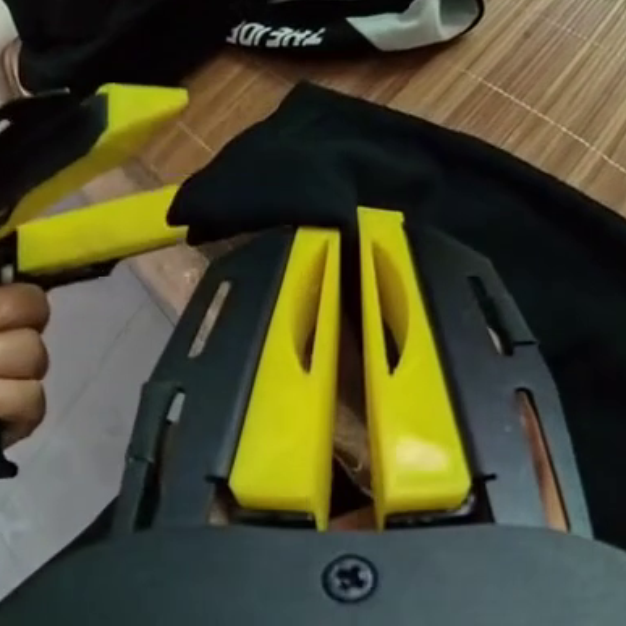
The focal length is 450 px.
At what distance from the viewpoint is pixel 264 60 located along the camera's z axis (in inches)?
12.26

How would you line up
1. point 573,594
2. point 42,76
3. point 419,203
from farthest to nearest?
point 42,76 → point 419,203 → point 573,594

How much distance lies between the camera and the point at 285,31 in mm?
285

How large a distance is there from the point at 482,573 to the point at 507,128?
26.6cm

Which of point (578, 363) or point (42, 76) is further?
point (42, 76)

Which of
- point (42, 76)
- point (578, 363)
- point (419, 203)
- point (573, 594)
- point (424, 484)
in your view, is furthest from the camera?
point (42, 76)

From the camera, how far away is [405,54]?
0.276 metres

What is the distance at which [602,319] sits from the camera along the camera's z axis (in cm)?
20.4

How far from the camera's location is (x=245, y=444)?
0.072m

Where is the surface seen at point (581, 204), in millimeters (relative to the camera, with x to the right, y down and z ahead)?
(149, -57, 217)

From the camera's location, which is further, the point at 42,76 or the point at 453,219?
the point at 42,76

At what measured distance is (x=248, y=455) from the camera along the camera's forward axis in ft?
0.231

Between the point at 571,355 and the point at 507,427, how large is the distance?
0.169 metres

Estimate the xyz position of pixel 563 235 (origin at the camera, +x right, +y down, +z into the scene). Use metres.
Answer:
(0.135, -0.039, 0.216)

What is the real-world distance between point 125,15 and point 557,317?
14.41 inches

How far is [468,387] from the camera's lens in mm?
75

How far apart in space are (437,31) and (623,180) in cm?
15.2

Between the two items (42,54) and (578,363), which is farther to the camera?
(42,54)

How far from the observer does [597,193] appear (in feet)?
0.734

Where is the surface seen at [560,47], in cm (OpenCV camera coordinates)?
(16.8, -17.7, 24.1)

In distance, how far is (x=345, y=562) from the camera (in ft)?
0.172

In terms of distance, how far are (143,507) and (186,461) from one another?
0.010m

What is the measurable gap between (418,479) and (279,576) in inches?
1.00
